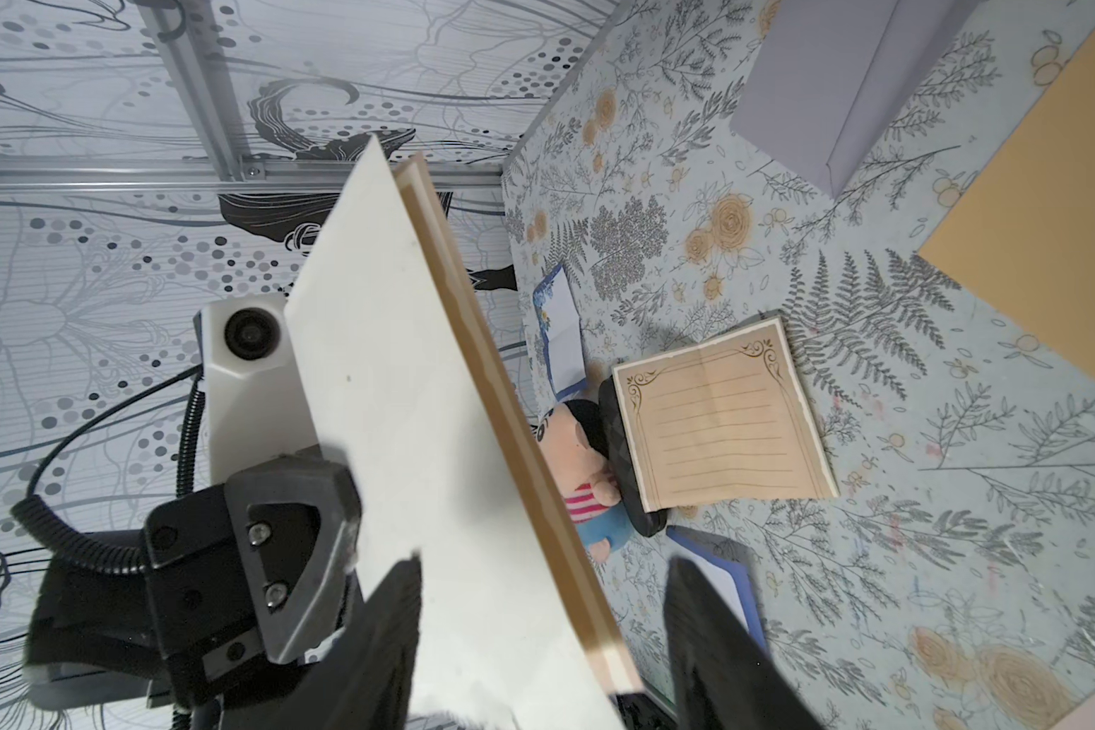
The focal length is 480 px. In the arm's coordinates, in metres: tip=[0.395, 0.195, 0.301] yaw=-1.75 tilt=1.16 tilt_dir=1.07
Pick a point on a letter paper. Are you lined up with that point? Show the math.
Letter paper: pixel (725, 417)
Where the gripper would land if lowered straight down: (545, 585)
Gap right in the picture ≈ -0.227 m (as if seen from straight overhead; perspective puts the point's pixel right of the landing spot)
Gap up in the picture ≈ -0.093 m (as if seen from straight overhead; perspective puts the point's pixel above the landing spot)
Picture right, in the arm's axes = (cos(yaw), sin(yaw)) = (cos(-1.75), sin(-1.75)) = (-0.178, -0.984)
Picture up, in the arm's axes = (-sin(yaw), cos(yaw)) = (0.984, -0.178)
Move = gap right · picture right + gap up · picture up = -0.227 · (-0.178, -0.984) + (-0.093) · (0.984, -0.178) = (-0.051, 0.240) m
Target = tip + move = (0.395, 0.195) + (-0.051, 0.240) = (0.344, 0.435) m
Length of the move = √((-0.051)² + 0.240²) = 0.245 m
Lined up (within 0.02 m)? 0.245 ≥ 0.02, so no
